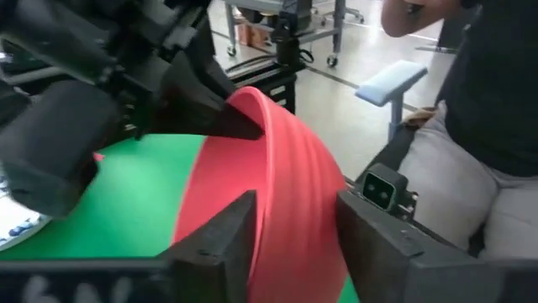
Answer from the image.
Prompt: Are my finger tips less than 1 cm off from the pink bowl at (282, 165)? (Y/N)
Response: N

